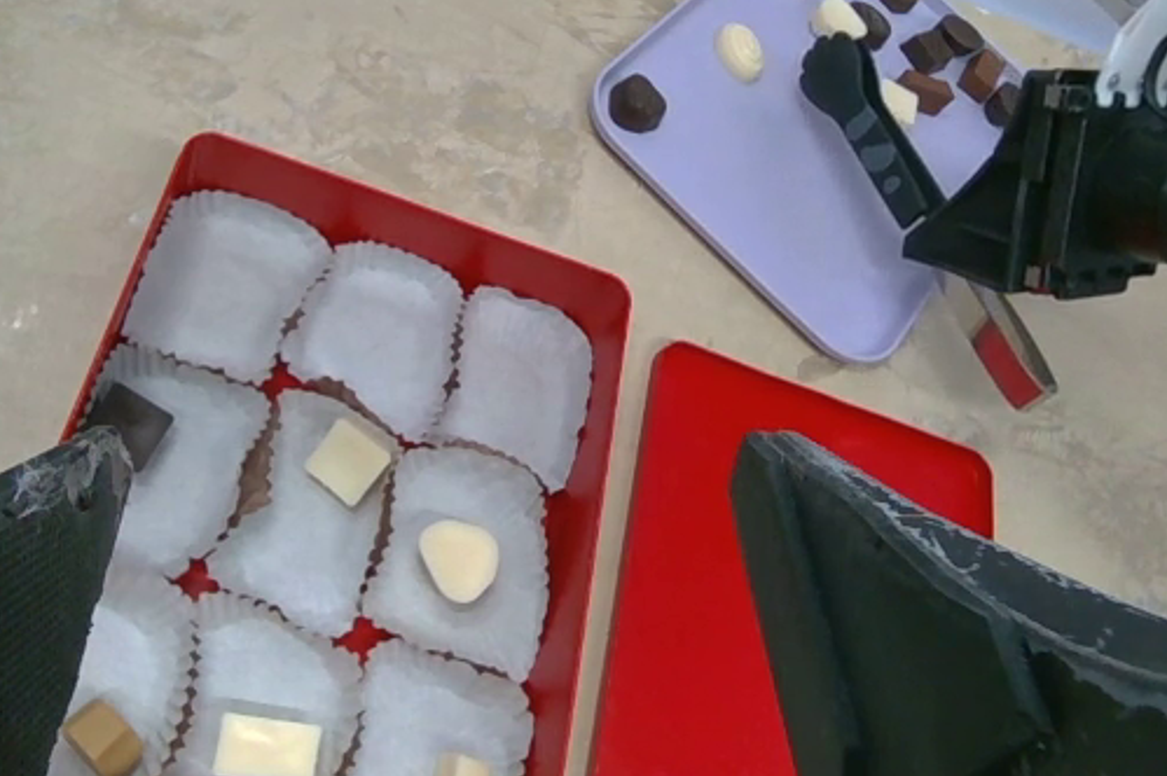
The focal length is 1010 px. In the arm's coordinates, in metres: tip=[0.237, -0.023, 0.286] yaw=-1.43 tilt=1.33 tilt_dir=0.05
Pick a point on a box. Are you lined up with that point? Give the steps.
Box: pixel (597, 298)
Where the gripper would land if lowered straight down: (247, 668)
Offset right in the image ≈ 0.133 m
Offset up in the image ≈ 0.158 m
Image right, in the arm's axes = (cos(yaw), sin(yaw)) = (cos(-1.43), sin(-1.43)) = (0.140, -0.990)
Image up, in the arm's axes = (-sin(yaw), cos(yaw)) = (0.990, 0.140)
Move = offset right × image right + offset up × image up = 0.133 × (0.140, -0.990) + 0.158 × (0.990, 0.140) = (0.175, -0.110) m
Target = tip + move = (0.237, -0.023) + (0.175, -0.110) = (0.412, -0.133) m
Distance to move = √(0.175² + (-0.110)²) = 0.207 m
Lined up (within 0.02 m)? 0.207 ≥ 0.02, so no
